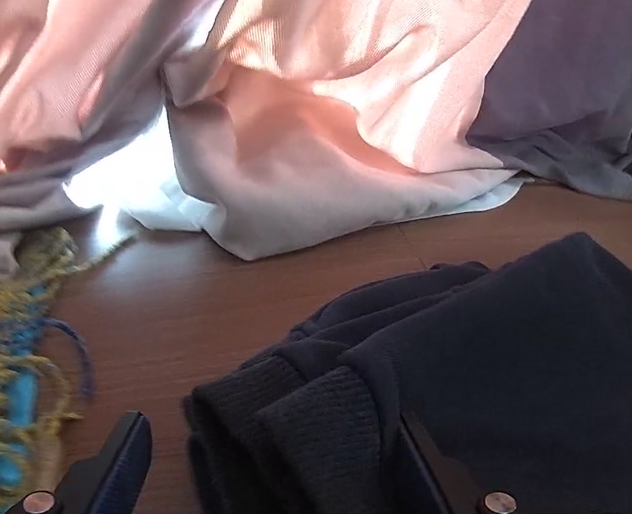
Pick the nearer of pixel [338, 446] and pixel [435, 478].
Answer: Pixel [435, 478]
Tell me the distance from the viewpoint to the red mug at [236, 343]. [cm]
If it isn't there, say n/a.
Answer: n/a
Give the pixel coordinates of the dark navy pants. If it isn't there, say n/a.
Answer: [447, 393]
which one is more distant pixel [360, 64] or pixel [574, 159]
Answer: Pixel [574, 159]
